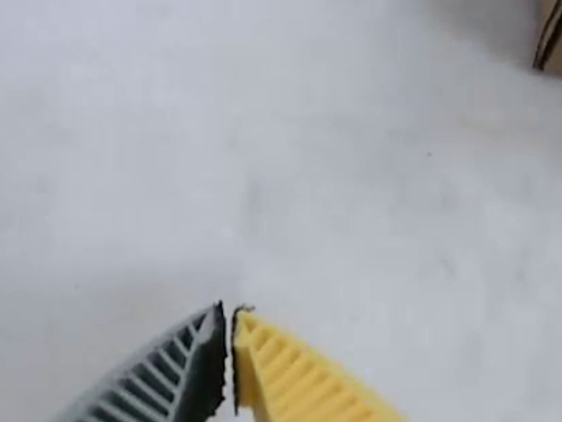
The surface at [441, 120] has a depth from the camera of 17.8 cm.
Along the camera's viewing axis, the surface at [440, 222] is 16.8 cm out.
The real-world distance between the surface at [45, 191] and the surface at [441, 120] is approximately 11.7 cm.
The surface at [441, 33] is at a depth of 18.9 cm.
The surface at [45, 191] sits 17.8 cm from the camera.
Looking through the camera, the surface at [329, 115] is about 18.1 cm away.
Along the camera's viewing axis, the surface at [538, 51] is 17.7 cm out.
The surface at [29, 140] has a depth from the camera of 18.5 cm.
